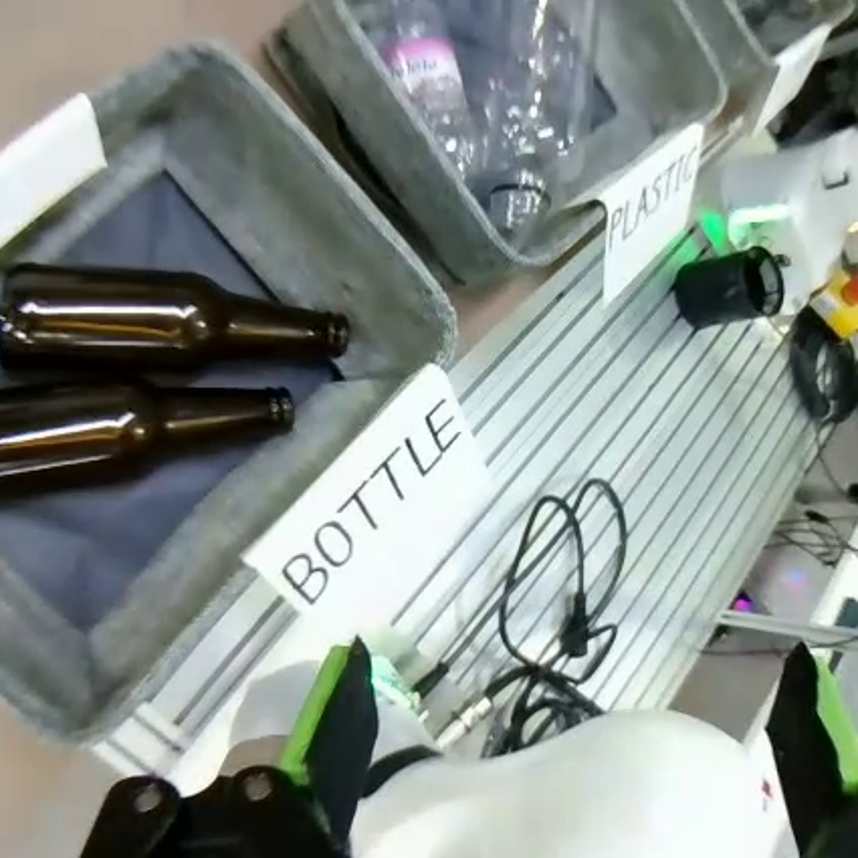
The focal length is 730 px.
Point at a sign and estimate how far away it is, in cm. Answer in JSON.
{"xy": [382, 487], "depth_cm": 34.6}
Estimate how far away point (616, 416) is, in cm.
76.8
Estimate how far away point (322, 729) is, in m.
0.11
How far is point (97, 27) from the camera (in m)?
0.33
